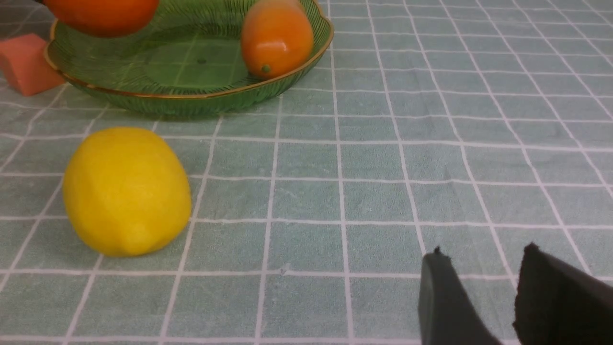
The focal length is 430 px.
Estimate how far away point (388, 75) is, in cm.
42.5
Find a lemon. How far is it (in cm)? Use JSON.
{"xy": [126, 185], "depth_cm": 23.1}
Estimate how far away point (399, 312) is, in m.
0.237
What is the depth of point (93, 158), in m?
0.235
